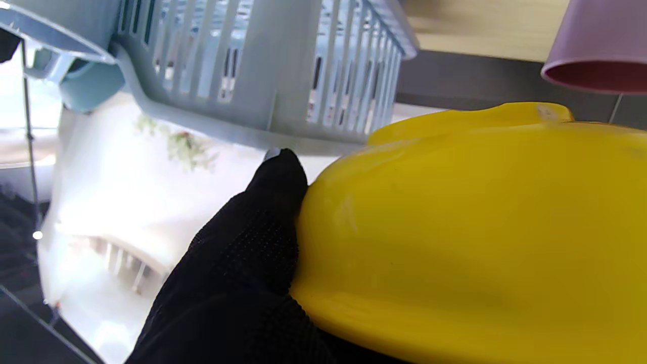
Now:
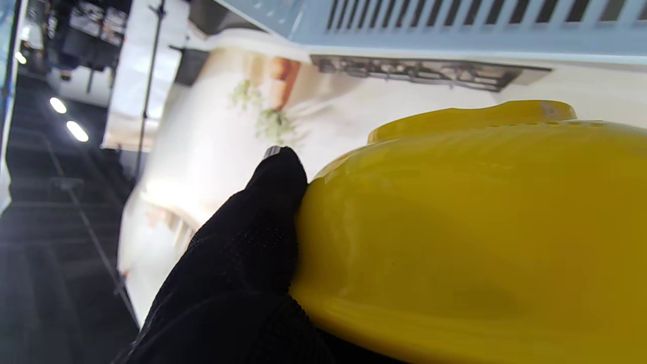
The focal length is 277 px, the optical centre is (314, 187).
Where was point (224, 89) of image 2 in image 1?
[127, 116]
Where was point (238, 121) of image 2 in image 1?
[149, 146]
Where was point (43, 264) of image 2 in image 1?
out of view
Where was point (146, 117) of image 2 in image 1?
[32, 138]
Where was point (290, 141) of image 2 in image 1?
[203, 162]
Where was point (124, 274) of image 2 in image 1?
[56, 305]
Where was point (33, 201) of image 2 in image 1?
out of view
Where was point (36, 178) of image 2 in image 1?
out of view
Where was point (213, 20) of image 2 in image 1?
hidden
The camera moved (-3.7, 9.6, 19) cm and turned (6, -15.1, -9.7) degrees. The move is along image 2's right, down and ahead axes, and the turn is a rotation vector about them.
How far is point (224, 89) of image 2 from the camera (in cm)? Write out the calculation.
Match in image 1: (127, 116)
Lens distortion: small
Corrected for the turn = (127, 116) rotated by (-6, 15.1, 9.7) degrees = (231, 132)
Shift in y = 132 - 89 = 43 px
Pixels from centre = 132 - 187 = -55 px
Depth = (focal length * move down - pixels from centre * move ahead) / shift = (277 * 9.6 - (-55) * 19) / 43 = (2659.2 - (-1045)) / 43 = 3704.2 / 43 = 86.1 cm
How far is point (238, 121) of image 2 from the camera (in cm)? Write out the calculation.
Match in image 1: (149, 146)
Lens distortion: small
Corrected for the turn = (149, 146) rotated by (-6, 15.1, 9.7) degrees = (243, 160)
Shift in y = 160 - 121 = 39 px
Pixels from centre = 160 - 187 = -27 px
Depth = (focal length * move down - pixels from centre * move ahead) / shift = (277 * 9.6 - (-27) * 19) / 39 = (2659.2 - (-513)) / 39 = 3172.2 / 39 = 81.3 cm
